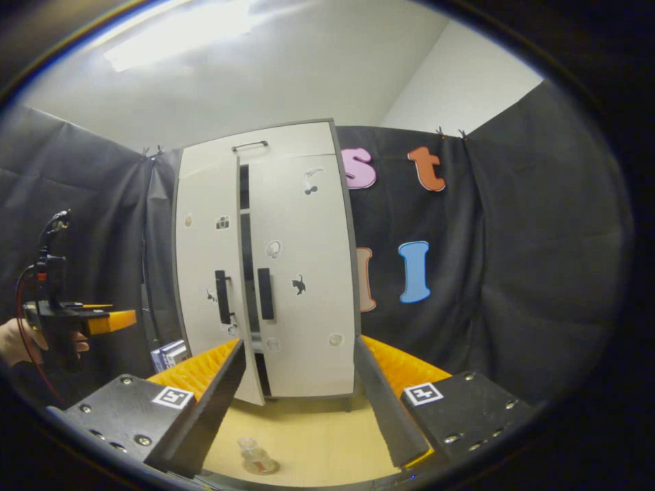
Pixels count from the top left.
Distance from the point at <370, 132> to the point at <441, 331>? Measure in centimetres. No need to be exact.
Estimated: 119 centimetres.
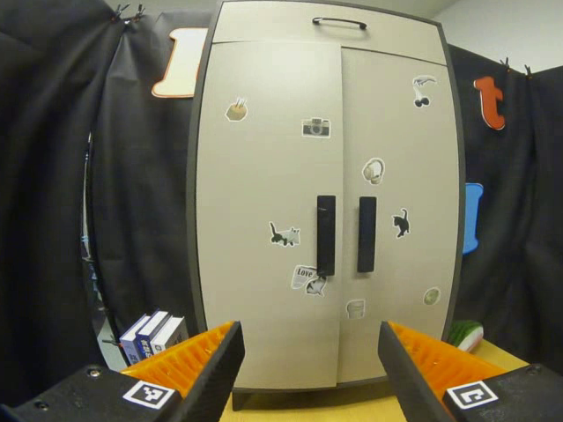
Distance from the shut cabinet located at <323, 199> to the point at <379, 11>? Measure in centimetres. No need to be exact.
Estimated: 48 centimetres.
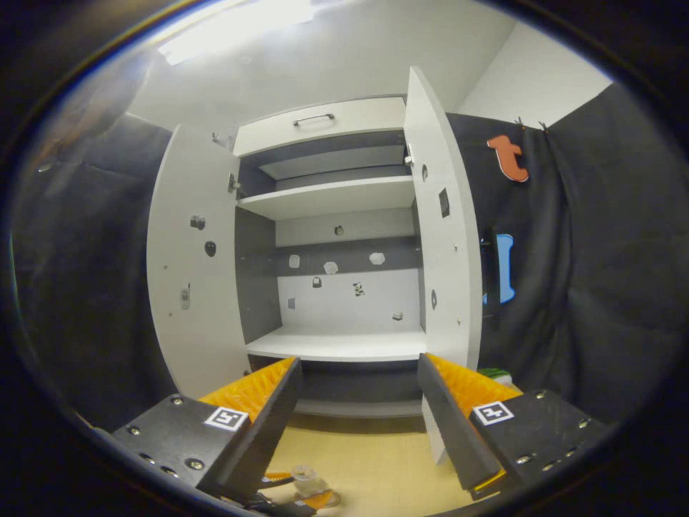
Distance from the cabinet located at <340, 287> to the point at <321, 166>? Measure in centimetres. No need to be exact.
Estimated: 48 centimetres.
